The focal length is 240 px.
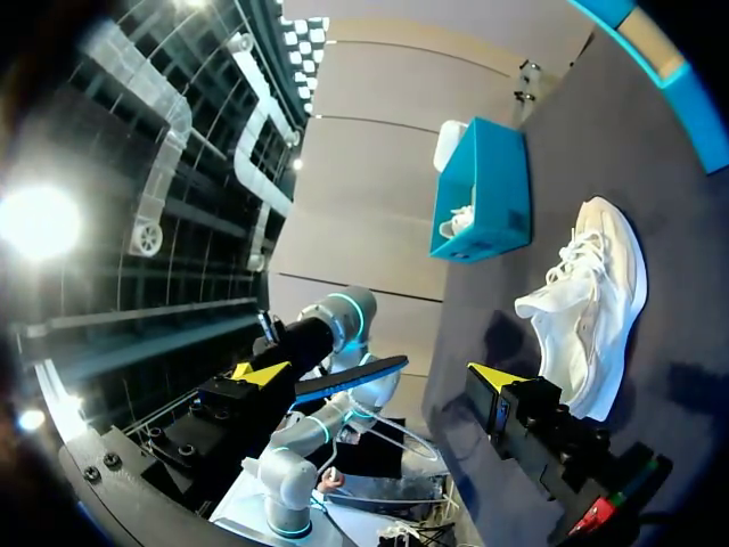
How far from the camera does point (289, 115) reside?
17.787 ft

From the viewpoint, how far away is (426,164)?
182.6 centimetres

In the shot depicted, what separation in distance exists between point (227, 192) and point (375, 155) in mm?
5006

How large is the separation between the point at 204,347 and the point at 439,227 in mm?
6679

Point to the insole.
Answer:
(343,382)

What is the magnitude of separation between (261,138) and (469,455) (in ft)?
23.222

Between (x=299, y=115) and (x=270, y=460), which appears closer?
(x=270, y=460)

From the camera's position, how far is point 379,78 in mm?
1520

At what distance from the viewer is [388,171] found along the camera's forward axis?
185.0cm

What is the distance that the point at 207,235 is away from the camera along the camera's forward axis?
4.639 metres

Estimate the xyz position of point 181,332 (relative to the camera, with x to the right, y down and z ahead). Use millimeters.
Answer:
(-4765, 1242, 4176)

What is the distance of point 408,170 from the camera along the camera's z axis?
184.4 centimetres

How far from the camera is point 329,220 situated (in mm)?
1877

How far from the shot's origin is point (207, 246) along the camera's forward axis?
472.6cm

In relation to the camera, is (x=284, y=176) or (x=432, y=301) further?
(x=284, y=176)

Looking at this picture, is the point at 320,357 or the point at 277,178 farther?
the point at 277,178

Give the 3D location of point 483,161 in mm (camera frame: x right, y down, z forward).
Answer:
(220, -254, 434)

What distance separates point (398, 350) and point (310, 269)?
97.4 centimetres
